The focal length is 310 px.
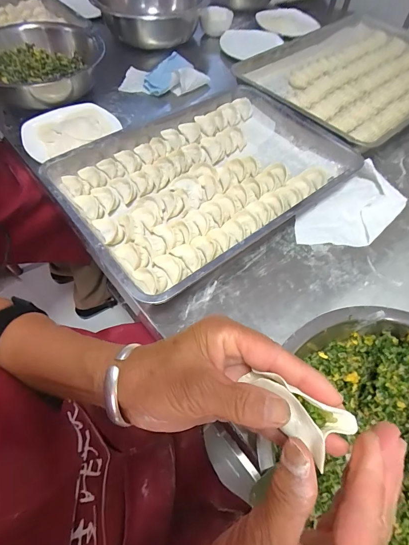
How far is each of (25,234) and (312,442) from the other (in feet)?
2.254

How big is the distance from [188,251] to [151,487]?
33.1cm

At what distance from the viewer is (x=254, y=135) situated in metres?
0.701

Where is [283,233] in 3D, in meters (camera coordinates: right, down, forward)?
(0.139, -0.068, 0.552)

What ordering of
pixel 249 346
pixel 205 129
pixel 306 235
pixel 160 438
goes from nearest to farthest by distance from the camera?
pixel 249 346 < pixel 160 438 < pixel 306 235 < pixel 205 129

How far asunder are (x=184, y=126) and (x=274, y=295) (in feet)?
1.375

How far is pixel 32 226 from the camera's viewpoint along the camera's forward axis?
682 mm

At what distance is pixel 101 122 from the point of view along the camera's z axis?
68.4 centimetres

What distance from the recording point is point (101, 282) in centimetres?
95.2

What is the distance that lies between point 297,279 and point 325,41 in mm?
810

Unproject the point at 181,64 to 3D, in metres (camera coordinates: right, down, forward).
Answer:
(-0.055, -0.509, 0.769)

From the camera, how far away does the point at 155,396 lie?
0.627ft

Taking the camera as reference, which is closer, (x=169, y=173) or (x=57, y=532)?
(x=57, y=532)

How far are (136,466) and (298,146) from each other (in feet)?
2.152

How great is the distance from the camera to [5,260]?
2.188ft

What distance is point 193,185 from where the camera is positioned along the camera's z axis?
1.884 ft

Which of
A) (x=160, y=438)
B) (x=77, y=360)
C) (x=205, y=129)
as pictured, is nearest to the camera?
(x=77, y=360)

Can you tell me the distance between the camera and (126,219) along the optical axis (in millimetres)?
524

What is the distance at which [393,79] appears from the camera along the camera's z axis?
81.0 centimetres

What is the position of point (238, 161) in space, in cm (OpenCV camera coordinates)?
(6.6, -21.4, 60.7)

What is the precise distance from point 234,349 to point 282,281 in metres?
0.305

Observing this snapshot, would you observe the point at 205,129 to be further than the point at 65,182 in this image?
Yes

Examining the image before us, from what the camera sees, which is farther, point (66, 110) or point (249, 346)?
point (66, 110)
